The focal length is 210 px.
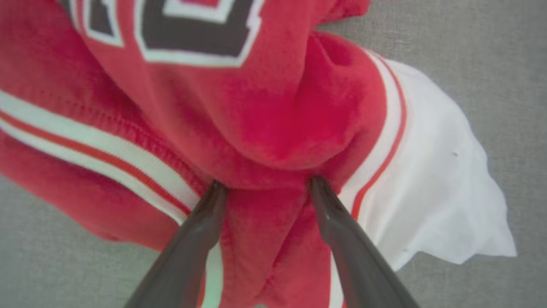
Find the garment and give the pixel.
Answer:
[277,119]

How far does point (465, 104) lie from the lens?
0.458 feet

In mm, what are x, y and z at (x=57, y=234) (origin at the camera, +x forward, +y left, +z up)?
(133, 147, -60)

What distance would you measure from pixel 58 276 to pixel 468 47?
33.3 cm

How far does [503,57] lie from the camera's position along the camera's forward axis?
0.150 m

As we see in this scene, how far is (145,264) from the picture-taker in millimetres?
125

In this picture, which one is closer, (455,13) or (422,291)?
(422,291)

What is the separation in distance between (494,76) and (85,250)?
310 mm

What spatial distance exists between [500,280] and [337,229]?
14.0 cm

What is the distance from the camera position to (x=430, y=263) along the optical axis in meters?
0.120

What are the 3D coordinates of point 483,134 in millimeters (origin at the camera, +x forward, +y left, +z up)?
(136, -142, 9)

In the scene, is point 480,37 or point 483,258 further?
point 480,37

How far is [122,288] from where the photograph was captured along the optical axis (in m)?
0.124

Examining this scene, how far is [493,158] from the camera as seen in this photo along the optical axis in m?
0.132

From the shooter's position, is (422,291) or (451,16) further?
(451,16)

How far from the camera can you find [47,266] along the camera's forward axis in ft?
0.428

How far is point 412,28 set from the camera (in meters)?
0.153

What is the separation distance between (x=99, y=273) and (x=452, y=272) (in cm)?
22.0
